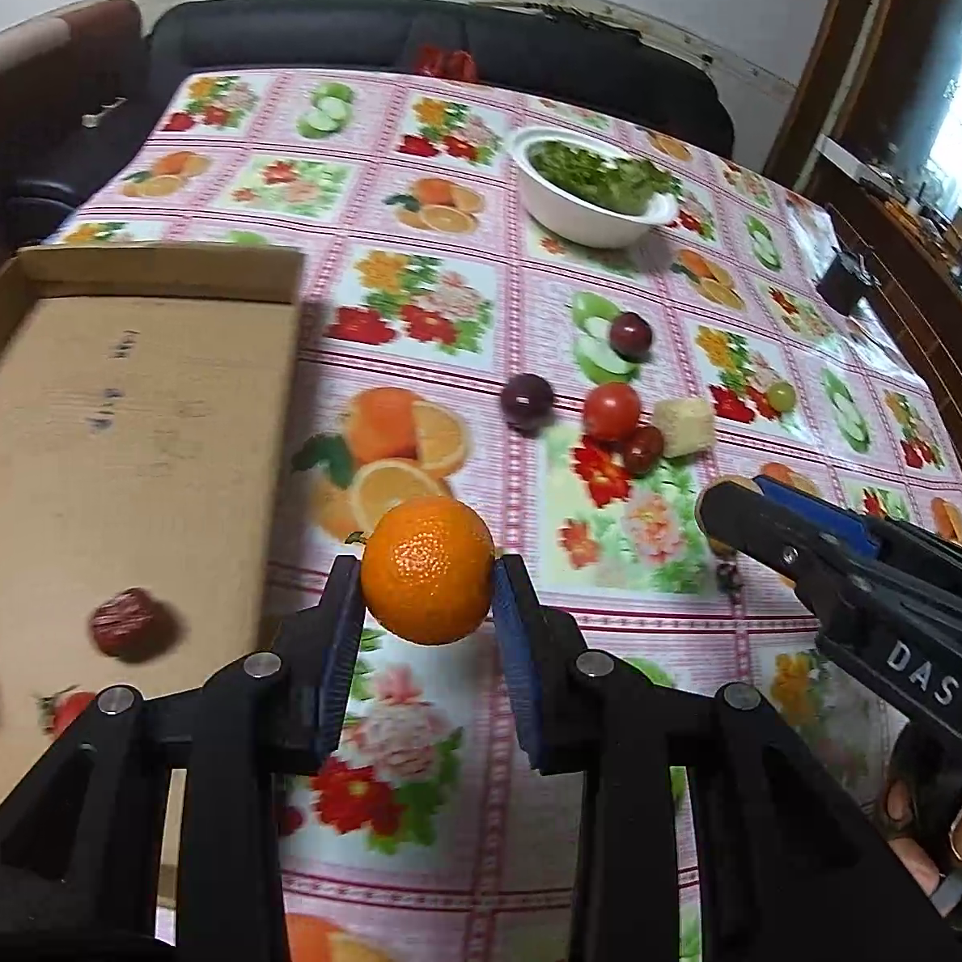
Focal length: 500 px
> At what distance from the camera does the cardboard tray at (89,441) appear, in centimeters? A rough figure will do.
20 cm
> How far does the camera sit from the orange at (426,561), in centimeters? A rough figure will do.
10 cm
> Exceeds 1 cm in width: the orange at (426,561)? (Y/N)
Y
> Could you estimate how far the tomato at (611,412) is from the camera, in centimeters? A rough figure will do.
23 cm
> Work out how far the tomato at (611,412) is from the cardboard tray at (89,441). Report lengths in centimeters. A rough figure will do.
26 cm
